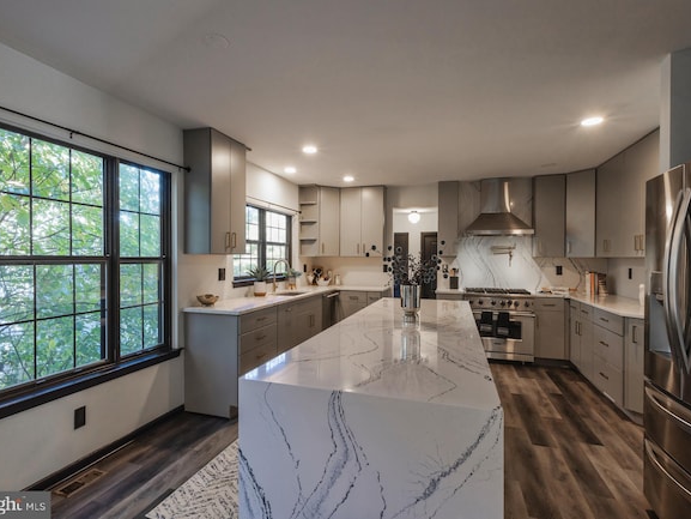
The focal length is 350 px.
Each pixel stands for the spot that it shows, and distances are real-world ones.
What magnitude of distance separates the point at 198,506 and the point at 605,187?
15.9 feet

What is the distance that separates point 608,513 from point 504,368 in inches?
99.5

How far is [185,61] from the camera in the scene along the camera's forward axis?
1981 millimetres

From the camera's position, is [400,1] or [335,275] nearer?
[400,1]

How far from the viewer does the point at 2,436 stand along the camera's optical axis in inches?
72.8

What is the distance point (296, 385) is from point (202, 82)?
200cm

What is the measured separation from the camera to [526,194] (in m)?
4.70

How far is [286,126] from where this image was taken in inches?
115

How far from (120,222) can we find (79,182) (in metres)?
0.37

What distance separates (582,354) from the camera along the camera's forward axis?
12.8 ft

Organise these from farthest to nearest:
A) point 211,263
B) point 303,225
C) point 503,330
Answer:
point 303,225
point 503,330
point 211,263

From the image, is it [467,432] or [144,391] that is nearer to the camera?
[467,432]

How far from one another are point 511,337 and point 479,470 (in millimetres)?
3789

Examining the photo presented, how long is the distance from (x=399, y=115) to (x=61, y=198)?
2.40 metres

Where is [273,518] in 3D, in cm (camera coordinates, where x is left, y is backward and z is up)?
(25, -121, -90)

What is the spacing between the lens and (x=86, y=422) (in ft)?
7.46

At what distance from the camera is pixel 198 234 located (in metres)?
3.05

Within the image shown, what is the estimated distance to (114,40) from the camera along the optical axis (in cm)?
180

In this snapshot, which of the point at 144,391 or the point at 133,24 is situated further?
the point at 144,391

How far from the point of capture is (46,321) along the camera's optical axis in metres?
2.14

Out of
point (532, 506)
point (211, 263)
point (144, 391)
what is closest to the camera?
point (532, 506)

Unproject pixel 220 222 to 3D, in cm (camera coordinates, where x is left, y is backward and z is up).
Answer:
(112, -314, 34)

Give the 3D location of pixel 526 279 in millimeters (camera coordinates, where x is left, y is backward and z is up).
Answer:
(-2583, -4910, -291)
